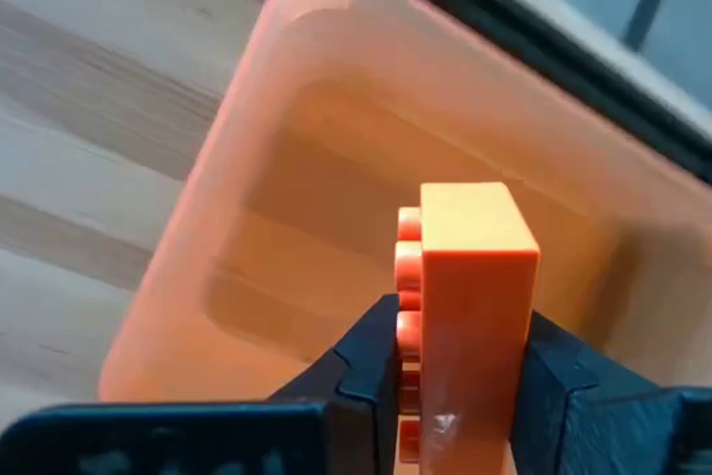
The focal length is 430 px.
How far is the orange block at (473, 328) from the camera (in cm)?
7.8
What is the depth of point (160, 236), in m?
0.16
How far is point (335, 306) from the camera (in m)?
0.18
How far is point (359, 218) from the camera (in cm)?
17.5
